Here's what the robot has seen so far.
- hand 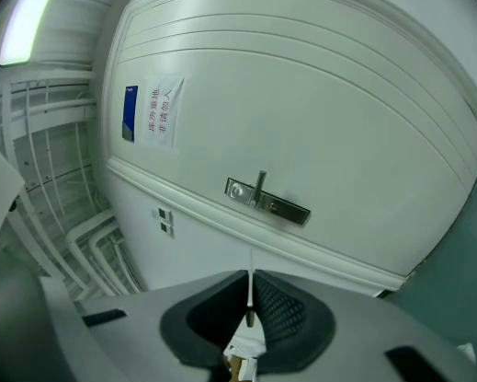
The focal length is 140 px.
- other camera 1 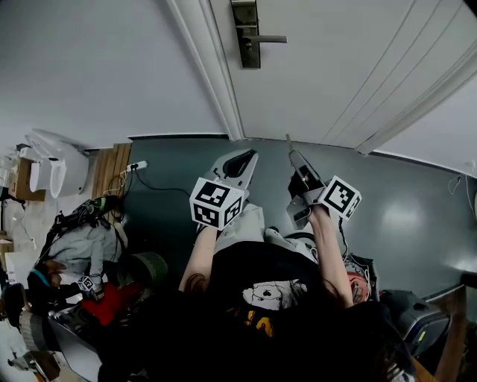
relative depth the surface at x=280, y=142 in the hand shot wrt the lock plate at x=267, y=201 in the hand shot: -8 cm
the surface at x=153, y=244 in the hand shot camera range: 99 cm
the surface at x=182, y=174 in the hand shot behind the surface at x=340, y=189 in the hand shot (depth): 21 cm
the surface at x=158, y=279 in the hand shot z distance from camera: 135 cm
